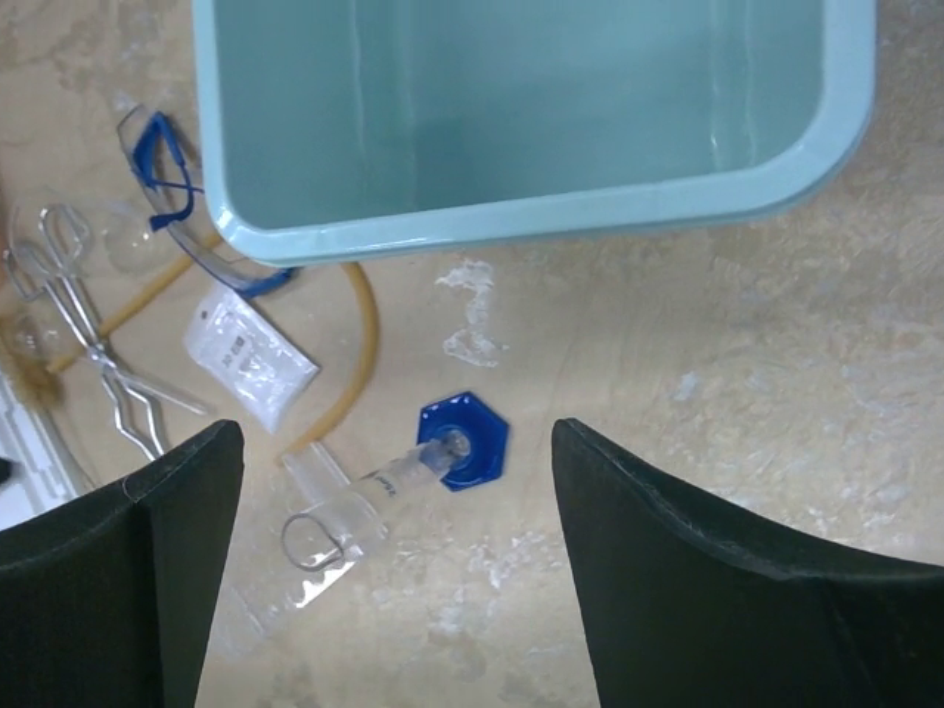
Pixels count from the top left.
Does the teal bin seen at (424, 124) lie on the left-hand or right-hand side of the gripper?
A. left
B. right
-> B.
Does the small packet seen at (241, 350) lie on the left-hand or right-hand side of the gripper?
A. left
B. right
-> A.
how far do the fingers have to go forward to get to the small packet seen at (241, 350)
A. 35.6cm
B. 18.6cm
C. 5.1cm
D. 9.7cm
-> B.
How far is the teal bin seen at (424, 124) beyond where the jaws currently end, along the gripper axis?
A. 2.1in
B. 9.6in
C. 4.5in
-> B.
